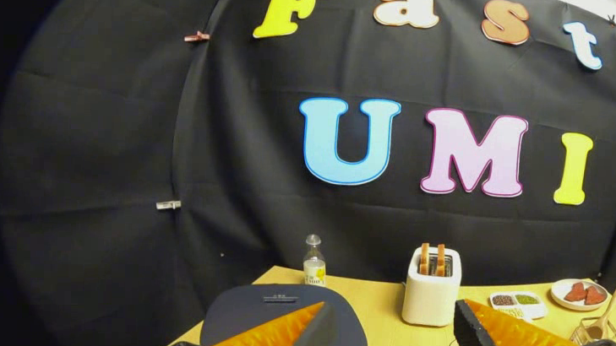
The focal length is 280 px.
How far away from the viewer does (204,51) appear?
1031 millimetres

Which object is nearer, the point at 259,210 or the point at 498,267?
the point at 498,267

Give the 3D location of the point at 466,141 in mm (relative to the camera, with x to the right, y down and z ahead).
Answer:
(490, -120, 740)

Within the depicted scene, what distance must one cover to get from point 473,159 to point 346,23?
73.0 centimetres

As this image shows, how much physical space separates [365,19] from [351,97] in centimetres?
35.7

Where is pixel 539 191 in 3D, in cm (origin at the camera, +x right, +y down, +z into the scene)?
(70.1, 6.1, 60.4)

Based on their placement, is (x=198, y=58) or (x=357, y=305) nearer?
(x=357, y=305)

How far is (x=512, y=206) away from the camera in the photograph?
66.1 cm

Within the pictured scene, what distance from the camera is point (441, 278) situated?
48.5 cm

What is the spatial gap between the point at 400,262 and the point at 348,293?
0.231 metres

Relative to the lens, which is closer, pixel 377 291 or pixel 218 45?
pixel 377 291

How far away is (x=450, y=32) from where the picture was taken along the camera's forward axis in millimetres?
731

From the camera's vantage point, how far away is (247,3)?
3.240 feet

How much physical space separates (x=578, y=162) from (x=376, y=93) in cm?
73.5

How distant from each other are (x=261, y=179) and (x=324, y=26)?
681mm

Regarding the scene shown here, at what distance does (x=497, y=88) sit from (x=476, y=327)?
0.896m

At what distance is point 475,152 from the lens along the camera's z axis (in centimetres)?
72.7

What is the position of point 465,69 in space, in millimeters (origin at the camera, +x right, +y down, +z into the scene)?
(494, -409, 729)

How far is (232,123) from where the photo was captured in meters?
1.000

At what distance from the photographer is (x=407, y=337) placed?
1.576ft

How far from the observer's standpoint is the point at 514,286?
0.588 metres
